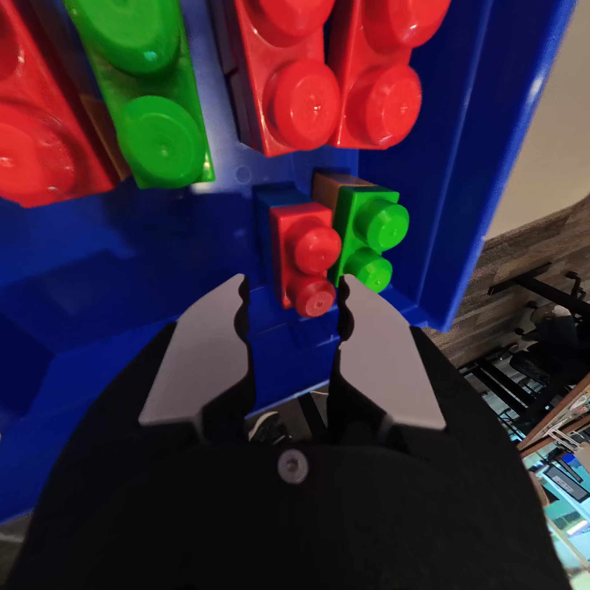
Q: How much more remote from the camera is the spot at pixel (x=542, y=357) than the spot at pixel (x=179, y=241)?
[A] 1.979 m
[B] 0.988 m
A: [A] 1.979 m
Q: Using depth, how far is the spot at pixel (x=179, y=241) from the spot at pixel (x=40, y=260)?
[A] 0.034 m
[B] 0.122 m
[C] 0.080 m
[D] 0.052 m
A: [C] 0.080 m
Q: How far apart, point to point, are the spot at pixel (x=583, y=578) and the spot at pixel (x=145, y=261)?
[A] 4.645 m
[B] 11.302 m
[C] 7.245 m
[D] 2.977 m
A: [C] 7.245 m
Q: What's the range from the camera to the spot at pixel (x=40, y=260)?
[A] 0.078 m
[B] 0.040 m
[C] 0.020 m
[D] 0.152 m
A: [D] 0.152 m
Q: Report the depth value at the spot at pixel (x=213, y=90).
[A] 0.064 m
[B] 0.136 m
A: [B] 0.136 m
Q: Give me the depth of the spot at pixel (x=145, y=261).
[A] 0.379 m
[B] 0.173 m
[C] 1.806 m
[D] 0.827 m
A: [B] 0.173 m
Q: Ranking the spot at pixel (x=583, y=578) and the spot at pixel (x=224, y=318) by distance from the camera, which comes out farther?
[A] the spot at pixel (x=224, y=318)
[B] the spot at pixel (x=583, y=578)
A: [B] the spot at pixel (x=583, y=578)
